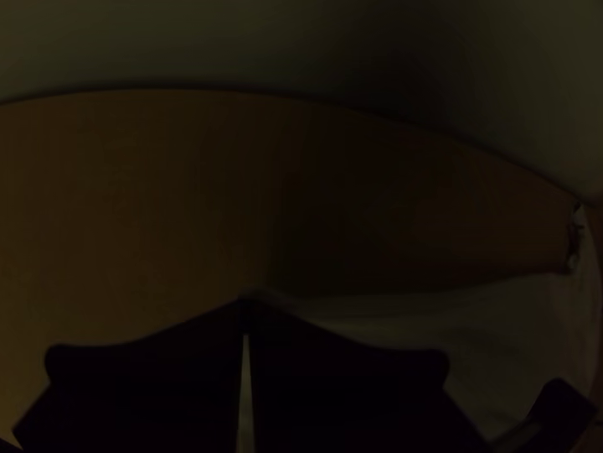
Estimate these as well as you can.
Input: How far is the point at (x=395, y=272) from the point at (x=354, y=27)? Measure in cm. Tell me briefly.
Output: Around 16.5 cm.
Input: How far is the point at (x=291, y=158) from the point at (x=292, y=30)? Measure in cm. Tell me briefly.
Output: Around 9.2 cm.
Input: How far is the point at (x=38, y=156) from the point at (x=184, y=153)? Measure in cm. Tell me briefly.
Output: Around 11.2 cm.
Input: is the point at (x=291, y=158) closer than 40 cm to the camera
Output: yep
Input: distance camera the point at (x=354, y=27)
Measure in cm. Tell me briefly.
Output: 16.2 cm.
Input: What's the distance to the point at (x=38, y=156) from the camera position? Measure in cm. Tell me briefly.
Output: About 13.4 cm from the camera.
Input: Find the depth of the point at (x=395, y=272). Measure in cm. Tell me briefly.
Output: 17.9 cm, roughly.
